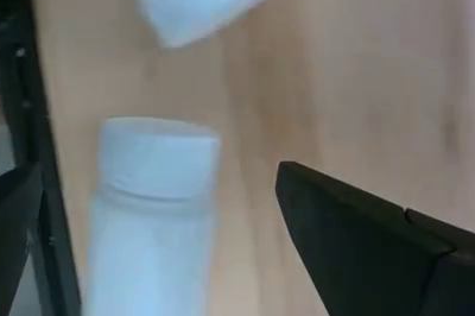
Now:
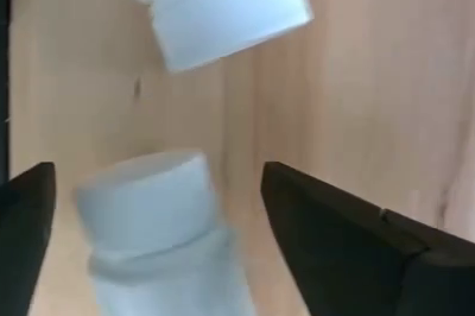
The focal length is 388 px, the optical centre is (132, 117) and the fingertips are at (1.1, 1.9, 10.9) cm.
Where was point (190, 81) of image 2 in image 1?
[190, 59]
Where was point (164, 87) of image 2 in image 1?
[168, 65]
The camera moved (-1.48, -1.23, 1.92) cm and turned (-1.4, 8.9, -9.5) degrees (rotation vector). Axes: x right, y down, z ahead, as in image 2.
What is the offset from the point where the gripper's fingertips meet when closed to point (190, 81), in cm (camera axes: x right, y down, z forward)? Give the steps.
In image 1: (190, 59)
Lens distortion: small
With the camera's turn undone = (190, 59) rotated by (1.4, -8.9, 9.5) degrees = (139, 55)
Disparity in x = 139 - 190 = -51 px
Pixels from centre = 139 - 132 = 7 px
Depth = (focal length * move right - pixels from centre * move ahead) / disparity = (388 * (-1.48) - 7 * 1.92) / (-51) = (-574.24 - 13.44) / (-51) = -587.68 / (-51) = 11.5 cm
Right of the camera = (x - centre x) * depth / focal length = (190 - 132) * 11.5 / 388 = 1.7 cm
Down from the camera = (y - centre y) * depth / focal length = (81 - 117) * 11.5 / 388 = -1.1 cm
From the fingertips = (right, down, depth) - fingertips = (1.7, -1.1, 11.5) - (1.1, 1.9, 10.9) = (0.6, -3.0, 0.6) cm
Between the fingers? no
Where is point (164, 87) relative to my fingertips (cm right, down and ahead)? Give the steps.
In image 1: (168, 65)
Lens distortion: small
With the camera's turn undone = (168, 65) rotated by (1.4, -8.9, 9.5) degrees = (117, 57)
Disparity in x = 117 - 164 = -47 px
Pixels from centre = 117 - 132 = -15 px
Depth = (focal length * move right - pixels from centre * move ahead) / disparity = (388 * (-1.48) - (-15) * 1.92) / (-47) = (-574.24 - (-28.8)) / (-47) = -545.44 / (-47) = 11.6 cm
Right of the camera = (x - centre x) * depth / focal length = (164 - 132) * 11.6 / 388 = 1.0 cm
Down from the camera = (y - centre y) * depth / focal length = (87 - 117) * 11.6 / 388 = -0.9 cm
From the fingertips = (right, down, depth) - fingertips = (1.0, -0.9, 11.6) - (1.1, 1.9, 10.9) = (-0.1, -2.8, 0.7) cm
Between the fingers? no
